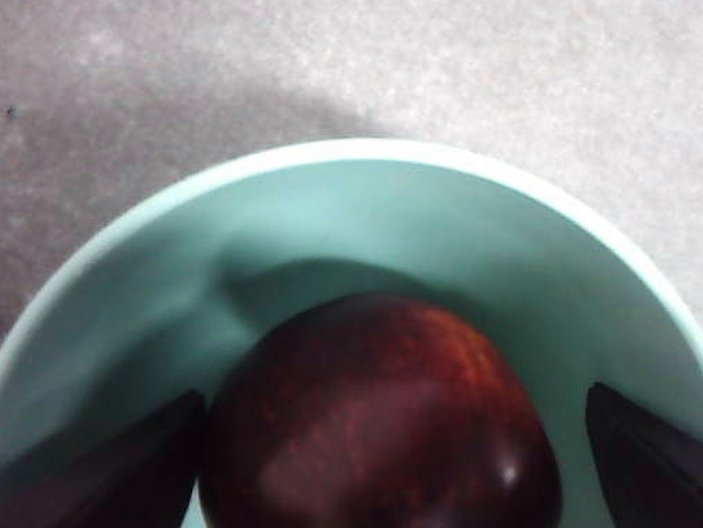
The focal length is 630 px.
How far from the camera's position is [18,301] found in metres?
0.148

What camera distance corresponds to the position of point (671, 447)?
0.091 m

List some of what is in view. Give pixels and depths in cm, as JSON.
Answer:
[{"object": "green bowl", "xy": [362, 218], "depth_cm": 12.4}, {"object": "plum", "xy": [382, 439], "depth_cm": 9.5}]

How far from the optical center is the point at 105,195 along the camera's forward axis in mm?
149

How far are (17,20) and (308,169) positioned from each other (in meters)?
0.091

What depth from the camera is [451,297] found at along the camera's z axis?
5.74 inches

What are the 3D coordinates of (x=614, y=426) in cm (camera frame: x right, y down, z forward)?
(4.4, 2.7, 10.4)

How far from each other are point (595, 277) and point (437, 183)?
0.032 m

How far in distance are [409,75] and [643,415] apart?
0.094 meters

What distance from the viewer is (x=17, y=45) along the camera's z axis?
148 millimetres

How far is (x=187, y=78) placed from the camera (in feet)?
0.493

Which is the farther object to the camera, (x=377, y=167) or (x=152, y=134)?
(x=152, y=134)

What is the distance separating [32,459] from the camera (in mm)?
101

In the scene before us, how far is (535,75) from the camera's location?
15.6cm

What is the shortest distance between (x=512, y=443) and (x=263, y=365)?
44 millimetres

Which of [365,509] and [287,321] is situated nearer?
[365,509]

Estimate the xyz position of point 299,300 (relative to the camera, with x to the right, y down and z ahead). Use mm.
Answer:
(-12, 8, 146)

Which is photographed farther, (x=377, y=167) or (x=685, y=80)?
(x=685, y=80)
